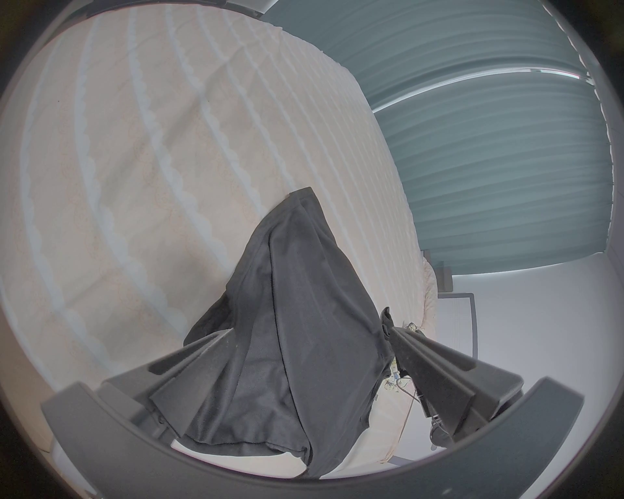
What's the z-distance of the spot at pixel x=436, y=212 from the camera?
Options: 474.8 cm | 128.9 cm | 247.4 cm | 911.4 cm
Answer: 128.9 cm
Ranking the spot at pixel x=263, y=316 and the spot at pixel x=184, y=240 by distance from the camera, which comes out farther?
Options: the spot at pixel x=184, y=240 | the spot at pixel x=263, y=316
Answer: the spot at pixel x=263, y=316
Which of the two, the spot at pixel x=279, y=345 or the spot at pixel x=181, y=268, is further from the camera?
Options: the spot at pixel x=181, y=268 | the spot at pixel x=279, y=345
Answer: the spot at pixel x=279, y=345
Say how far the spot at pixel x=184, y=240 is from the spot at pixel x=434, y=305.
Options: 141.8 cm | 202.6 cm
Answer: 141.8 cm
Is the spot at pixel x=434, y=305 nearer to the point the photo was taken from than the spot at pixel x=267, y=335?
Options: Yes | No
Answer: No
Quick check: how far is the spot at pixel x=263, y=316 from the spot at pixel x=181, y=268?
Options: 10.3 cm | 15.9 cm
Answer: 10.3 cm
